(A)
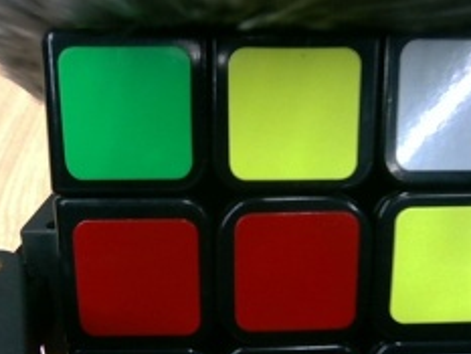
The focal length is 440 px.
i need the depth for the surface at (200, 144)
approx. 2.6 inches
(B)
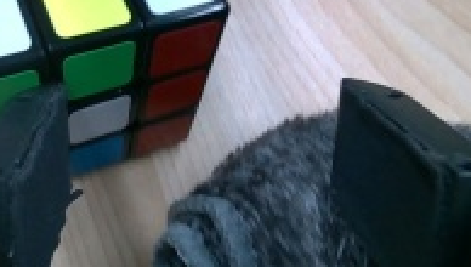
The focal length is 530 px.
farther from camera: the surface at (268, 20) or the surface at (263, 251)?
the surface at (268, 20)
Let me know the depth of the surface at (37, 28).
approx. 3.7 inches
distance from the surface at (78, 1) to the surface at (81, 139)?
approx. 1.5 inches
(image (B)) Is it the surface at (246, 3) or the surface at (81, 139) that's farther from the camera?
the surface at (246, 3)
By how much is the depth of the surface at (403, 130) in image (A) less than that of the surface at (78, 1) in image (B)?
1.3 inches
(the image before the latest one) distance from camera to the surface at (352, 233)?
approx. 2.6 inches
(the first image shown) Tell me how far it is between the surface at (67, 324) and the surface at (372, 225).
approx. 2.0 inches
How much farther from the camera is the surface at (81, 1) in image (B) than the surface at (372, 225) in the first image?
1.2 inches
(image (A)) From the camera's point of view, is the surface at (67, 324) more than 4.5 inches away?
no
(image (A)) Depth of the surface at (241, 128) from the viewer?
approx. 2.6 inches
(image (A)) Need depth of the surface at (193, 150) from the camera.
approx. 2.6 inches
